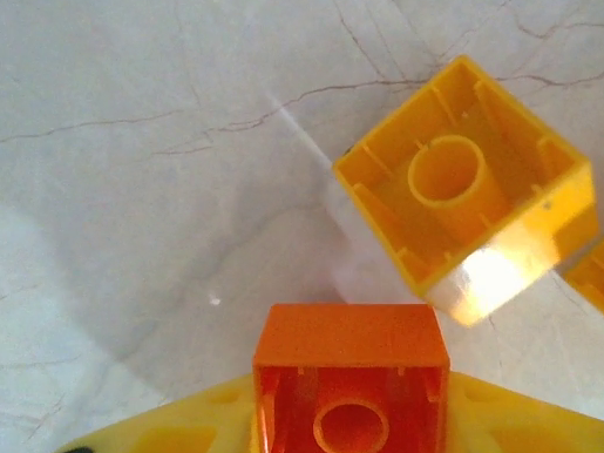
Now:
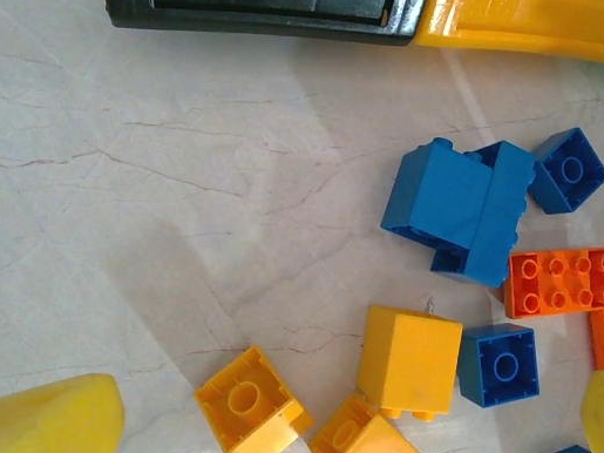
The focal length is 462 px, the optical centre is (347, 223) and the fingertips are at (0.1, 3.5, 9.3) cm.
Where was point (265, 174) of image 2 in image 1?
out of view
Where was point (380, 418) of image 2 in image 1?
out of view
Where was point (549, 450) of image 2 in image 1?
out of view
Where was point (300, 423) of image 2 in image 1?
[577, 229]
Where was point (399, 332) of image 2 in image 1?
out of view
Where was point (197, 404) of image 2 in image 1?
[342, 189]
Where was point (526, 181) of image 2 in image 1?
out of view
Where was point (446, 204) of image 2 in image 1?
out of view
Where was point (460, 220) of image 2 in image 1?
out of view
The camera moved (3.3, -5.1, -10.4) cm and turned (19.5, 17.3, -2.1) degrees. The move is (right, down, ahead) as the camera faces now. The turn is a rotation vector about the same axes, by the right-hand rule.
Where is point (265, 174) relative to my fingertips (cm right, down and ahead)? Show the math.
Match in image 1: out of view, so can't triangulate
Estimated depth ≈ 20.6 cm
Right of the camera = (x − centre x) × depth ÷ focal length = (265 − 347) × 20.6 ÷ 462 = -3.7 cm
Down from the camera = (y − centre y) × depth ÷ focal length = (174 − 223) × 20.6 ÷ 462 = -2.2 cm
Offset = (right, down, depth) − fingertips = (-3.7, -2.2, 20.6) − (0.1, 3.5, 9.3) = (-3.8, -5.7, 11.3) cm
Would the fingertips close on that exact spot? no
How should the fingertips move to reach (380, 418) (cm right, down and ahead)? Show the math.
Match in image 1: out of view, so can't triangulate
Estimated depth ≈ 18.4 cm
Right of the camera = (x − centre x) × depth ÷ focal length = (380 − 347) × 18.4 ÷ 462 = 1.3 cm
Down from the camera = (y − centre y) × depth ÷ focal length = (418 − 223) × 18.4 ÷ 462 = 7.8 cm
Offset = (right, down, depth) − fingertips = (1.3, 7.8, 18.4) − (0.1, 3.5, 9.3) = (1.2, 4.3, 9.1) cm
Would the fingertips close on that exact spot? no
